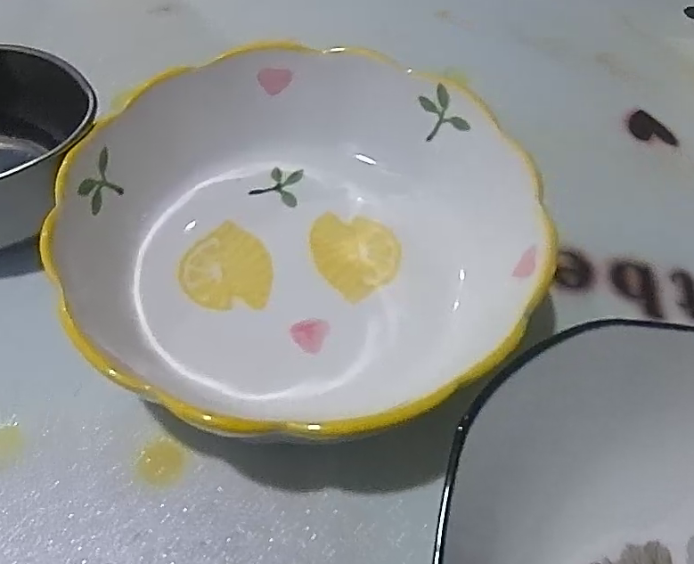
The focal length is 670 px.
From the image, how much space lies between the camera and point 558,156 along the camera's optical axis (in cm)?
28.0

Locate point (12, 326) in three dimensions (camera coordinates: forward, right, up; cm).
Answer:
(21.1, -11.6, -0.8)

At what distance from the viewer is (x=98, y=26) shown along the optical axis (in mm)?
317

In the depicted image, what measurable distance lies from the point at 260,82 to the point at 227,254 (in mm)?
67

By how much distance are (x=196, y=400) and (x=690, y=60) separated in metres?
0.347

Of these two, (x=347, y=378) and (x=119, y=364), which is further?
(x=347, y=378)

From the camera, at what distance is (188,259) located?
0.217 meters

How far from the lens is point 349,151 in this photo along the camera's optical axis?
244 millimetres

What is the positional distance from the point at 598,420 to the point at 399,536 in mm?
66

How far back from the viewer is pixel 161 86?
219 mm

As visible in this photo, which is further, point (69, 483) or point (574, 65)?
point (574, 65)

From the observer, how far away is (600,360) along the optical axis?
0.175 meters

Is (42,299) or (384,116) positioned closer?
(42,299)

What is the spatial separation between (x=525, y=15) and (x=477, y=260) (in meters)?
0.214

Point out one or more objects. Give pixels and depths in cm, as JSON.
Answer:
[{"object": "yellow-rimmed lemon bowl", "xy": [294, 238], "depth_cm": 22.3}]

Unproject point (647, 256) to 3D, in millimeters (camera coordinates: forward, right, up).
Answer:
(252, 120, 15)

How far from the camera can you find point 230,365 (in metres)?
0.196

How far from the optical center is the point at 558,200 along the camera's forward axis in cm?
26.4
